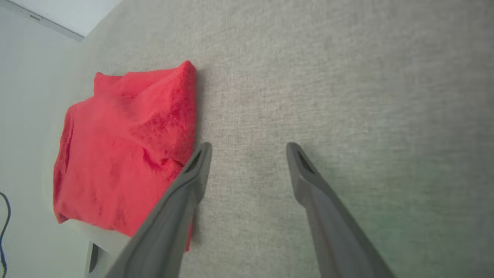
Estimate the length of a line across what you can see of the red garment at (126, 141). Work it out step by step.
Physical size ≈ 15.9 cm
Endpoints: (110, 229), (139, 72)
Size in pixels = √((139 − 110)² + (229 − 72)²) = 160 px
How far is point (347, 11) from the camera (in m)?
0.111
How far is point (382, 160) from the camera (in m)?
0.092
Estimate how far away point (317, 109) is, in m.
0.111
